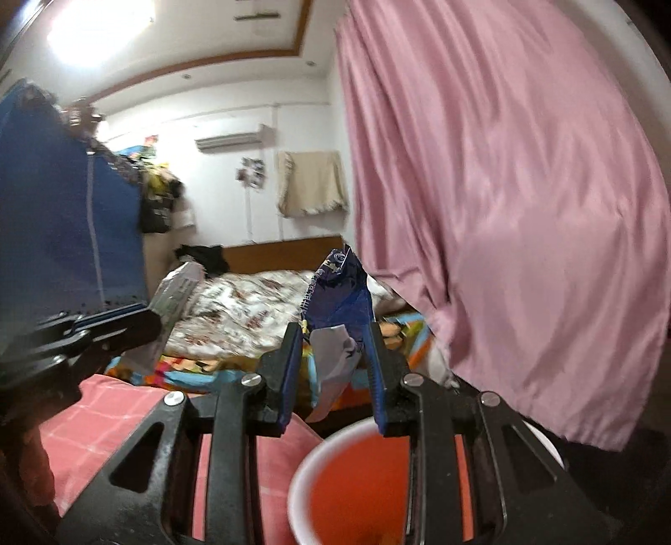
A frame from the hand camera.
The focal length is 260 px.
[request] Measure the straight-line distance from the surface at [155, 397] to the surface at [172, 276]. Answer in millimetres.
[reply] 335 mm
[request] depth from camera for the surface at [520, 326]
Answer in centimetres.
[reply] 39.3 cm
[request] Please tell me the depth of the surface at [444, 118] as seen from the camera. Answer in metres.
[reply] 0.802 m
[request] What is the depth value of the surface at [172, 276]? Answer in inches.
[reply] 5.8 in
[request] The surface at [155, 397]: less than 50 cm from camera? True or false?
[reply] true
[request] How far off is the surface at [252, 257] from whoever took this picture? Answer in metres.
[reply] 2.656 m
